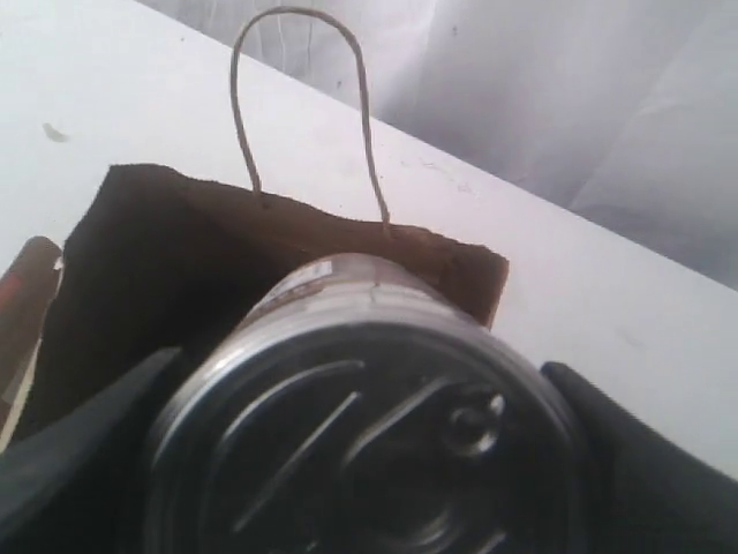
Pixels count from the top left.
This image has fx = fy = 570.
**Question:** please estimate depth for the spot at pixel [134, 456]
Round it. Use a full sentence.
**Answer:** The depth of the spot at pixel [134, 456] is 9 cm.

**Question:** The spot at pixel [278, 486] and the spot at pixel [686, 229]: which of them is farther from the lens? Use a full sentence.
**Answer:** When the spot at pixel [278, 486] and the spot at pixel [686, 229] are compared by camera distance, the farther is the spot at pixel [686, 229].

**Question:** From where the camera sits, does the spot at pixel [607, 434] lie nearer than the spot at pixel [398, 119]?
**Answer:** Yes

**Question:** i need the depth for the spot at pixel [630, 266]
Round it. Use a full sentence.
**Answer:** The camera is separated from the spot at pixel [630, 266] by 60 cm.

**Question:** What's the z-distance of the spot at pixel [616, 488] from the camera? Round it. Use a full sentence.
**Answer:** Measured from the camera, the spot at pixel [616, 488] is 9 cm away.

